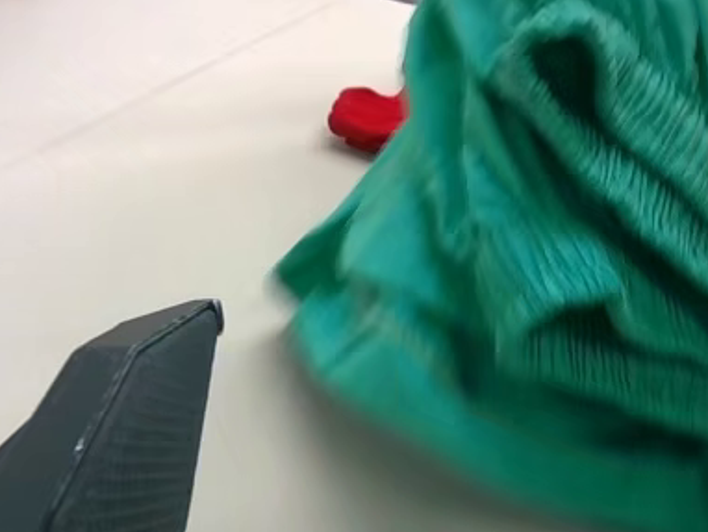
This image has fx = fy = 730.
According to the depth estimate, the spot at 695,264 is 16.4 cm from the camera.
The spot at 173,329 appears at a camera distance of 8.6 cm.
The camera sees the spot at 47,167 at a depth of 37.7 cm.
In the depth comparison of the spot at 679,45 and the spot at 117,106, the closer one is the spot at 679,45.
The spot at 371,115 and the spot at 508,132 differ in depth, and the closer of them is the spot at 508,132.
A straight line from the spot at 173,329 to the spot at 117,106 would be 39.6 cm long.
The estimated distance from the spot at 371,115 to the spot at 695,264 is 27.4 cm.
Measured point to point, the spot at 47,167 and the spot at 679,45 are 30.8 cm apart.
